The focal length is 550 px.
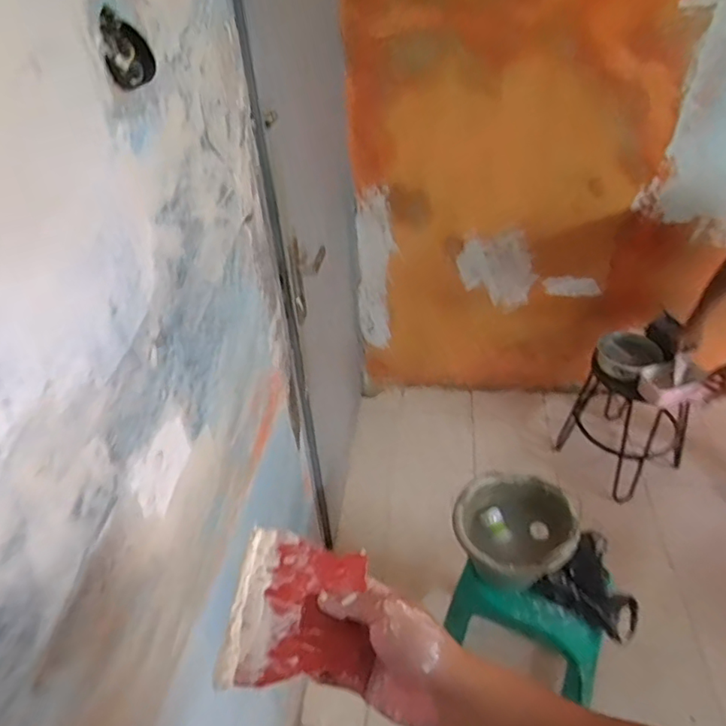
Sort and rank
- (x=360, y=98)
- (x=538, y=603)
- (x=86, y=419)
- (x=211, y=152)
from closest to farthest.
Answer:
(x=86, y=419) < (x=211, y=152) < (x=538, y=603) < (x=360, y=98)

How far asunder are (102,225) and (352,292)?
163.4cm

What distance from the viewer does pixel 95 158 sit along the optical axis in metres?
0.539

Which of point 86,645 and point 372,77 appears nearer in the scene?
point 86,645

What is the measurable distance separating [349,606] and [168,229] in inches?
19.85

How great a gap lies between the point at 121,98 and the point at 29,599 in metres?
0.496

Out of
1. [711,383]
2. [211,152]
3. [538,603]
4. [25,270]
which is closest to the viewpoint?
[25,270]

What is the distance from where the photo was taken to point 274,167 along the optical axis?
108.5 cm

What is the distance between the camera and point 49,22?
46.7 cm

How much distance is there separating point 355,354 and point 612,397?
3.344 ft

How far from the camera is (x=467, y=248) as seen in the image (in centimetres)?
213.9

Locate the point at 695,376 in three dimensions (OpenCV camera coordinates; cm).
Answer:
(104.4, 4.1, 172.6)

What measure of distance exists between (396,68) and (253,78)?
3.143 feet

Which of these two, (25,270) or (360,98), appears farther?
(360,98)

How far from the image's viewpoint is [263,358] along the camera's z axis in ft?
3.628

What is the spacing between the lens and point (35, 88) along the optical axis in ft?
1.487

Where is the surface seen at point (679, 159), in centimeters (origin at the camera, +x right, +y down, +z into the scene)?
(103.9, -66.7, 180.4)

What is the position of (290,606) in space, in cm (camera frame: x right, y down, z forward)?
(-6.0, 20.1, 45.4)

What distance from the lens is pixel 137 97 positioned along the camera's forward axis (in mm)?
606

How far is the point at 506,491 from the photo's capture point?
1.249m

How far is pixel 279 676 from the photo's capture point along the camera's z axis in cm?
42.0

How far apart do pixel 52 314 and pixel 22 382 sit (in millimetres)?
67

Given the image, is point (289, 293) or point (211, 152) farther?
point (289, 293)
